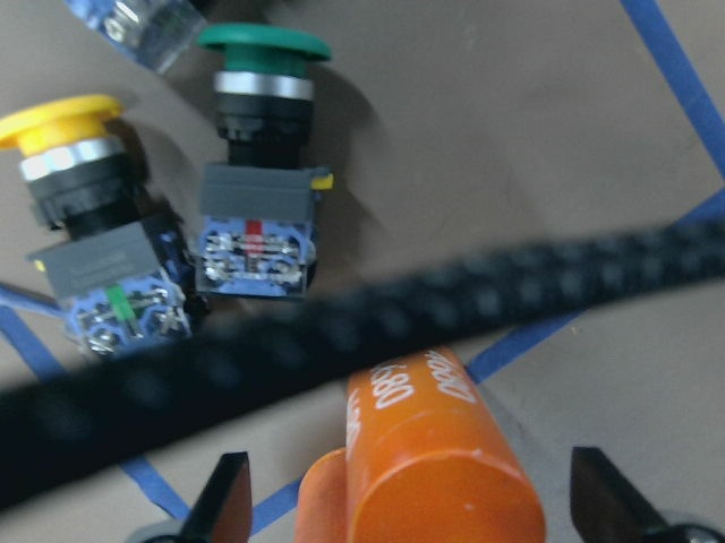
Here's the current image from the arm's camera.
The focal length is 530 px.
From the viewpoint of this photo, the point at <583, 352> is 19.7 cm away.
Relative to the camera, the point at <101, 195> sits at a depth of 15.3 cm.
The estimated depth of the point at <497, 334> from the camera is 19.5 cm.
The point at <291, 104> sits 15.2 cm from the camera.
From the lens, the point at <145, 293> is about 15.8 cm away.
